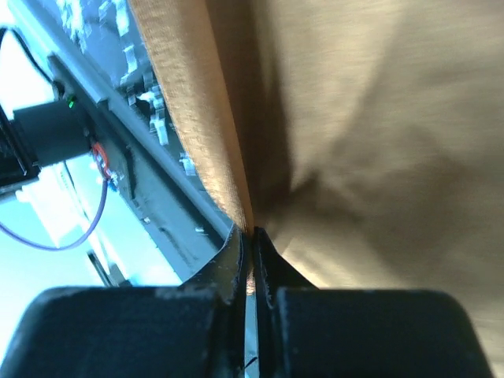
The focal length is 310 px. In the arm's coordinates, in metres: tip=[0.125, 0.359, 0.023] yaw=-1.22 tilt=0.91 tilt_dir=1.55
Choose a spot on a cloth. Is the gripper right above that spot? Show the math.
Cloth: pixel (339, 122)
Spot straight below the gripper: (268, 222)
Offset right in the image ≈ 0.033 m
Offset up in the image ≈ 0.062 m
Image right, in the arm's axes = (cos(yaw), sin(yaw)) = (cos(-1.22), sin(-1.22)) = (0.344, -0.939)
Image up, in the arm's axes = (-sin(yaw), cos(yaw)) = (0.939, 0.344)
Move = offset right * image right + offset up * image up = 0.033 * (0.344, -0.939) + 0.062 * (0.939, 0.344) = (0.070, -0.010) m
New position = tip + move = (0.125, 0.359) + (0.070, -0.010) = (0.195, 0.349) m
Distance to move = sqrt(0.070^2 + (-0.010)^2) = 0.071 m
Lined up (within 0.02 m)? 0.071 >= 0.02, so no
